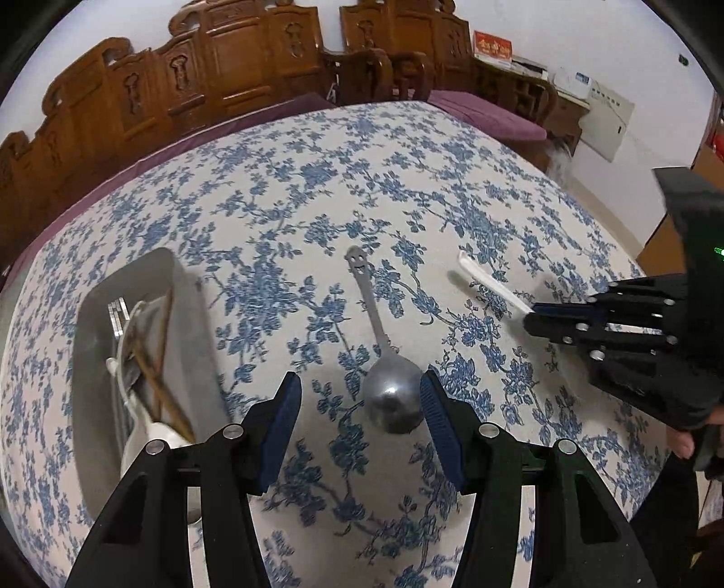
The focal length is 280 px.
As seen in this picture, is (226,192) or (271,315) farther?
(226,192)

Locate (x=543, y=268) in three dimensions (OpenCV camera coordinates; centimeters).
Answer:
(18.9, -4.0, 24.2)

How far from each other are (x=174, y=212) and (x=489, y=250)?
1.295 ft

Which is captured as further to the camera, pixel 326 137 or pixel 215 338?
pixel 326 137

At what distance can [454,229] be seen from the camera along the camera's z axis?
269 millimetres

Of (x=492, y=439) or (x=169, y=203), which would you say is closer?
(x=492, y=439)

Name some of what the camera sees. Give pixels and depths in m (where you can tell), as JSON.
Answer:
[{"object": "grey metal tray", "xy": [190, 326], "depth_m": 0.168}, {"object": "white spoon", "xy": [145, 434], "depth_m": 0.136}, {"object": "floral tablecloth", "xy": [316, 180], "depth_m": 0.320}, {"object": "fork", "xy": [116, 311]}, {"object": "metal spoon", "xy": [391, 400], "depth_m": 0.173}]

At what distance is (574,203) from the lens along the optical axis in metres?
0.321

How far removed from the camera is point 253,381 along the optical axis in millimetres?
184

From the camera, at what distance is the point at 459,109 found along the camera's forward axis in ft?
2.492

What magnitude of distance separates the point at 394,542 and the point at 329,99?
121.3cm

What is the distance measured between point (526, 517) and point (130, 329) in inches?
13.72

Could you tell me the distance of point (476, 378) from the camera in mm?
184

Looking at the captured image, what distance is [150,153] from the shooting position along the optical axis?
0.762 meters

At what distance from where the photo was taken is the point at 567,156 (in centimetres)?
113.3

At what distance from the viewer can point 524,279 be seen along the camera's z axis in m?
0.234

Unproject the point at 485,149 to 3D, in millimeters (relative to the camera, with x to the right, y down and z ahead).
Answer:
(217, -277, 395)
